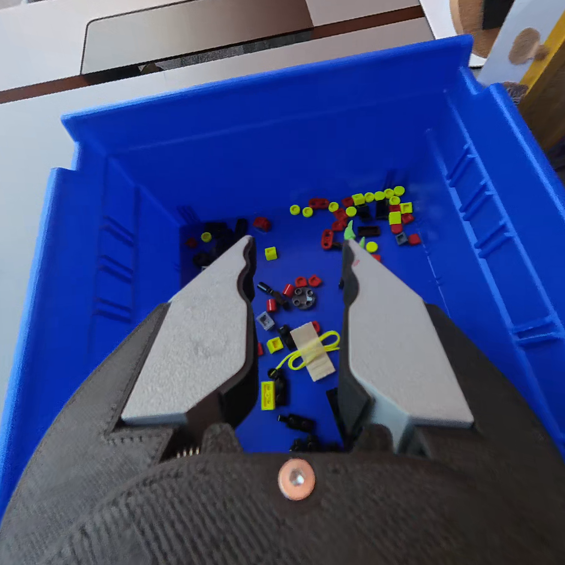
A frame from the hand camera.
<question>Verify: point <330, 498> has smaller depth from the camera than point <258, 245>.</question>
<answer>yes</answer>
<question>Estimate depth: point <210, 157>. Write numbers in words.</question>
<answer>one hundred eighty-nine millimetres</answer>
<question>distance camera point <61, 488>
Write numbers in words.</question>
<answer>fifty-six millimetres</answer>
<question>What's the range from the camera to point <432, 214>? Write numbers in words.</question>
<answer>one hundred ninety-six millimetres</answer>
<question>Not the pixel distance, the real one: how far is point <432, 214> from point <61, 488>? Write numbers in words.</question>
<answer>two hundred thirteen millimetres</answer>
<question>How much distance separates the camera from point <283, 421>? Write numbers in words.</question>
<answer>one hundred eighty-six millimetres</answer>
